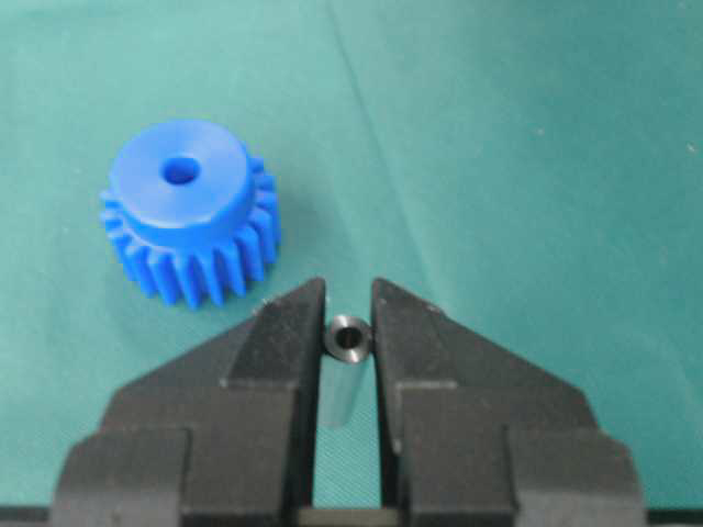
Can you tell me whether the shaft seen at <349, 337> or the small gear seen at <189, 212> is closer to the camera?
shaft

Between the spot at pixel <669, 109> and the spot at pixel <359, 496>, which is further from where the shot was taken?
spot at pixel <669, 109>

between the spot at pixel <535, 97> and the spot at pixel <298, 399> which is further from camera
spot at pixel <535, 97>

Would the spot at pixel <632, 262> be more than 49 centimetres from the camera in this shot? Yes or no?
No.

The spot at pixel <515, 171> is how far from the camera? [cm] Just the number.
31.0

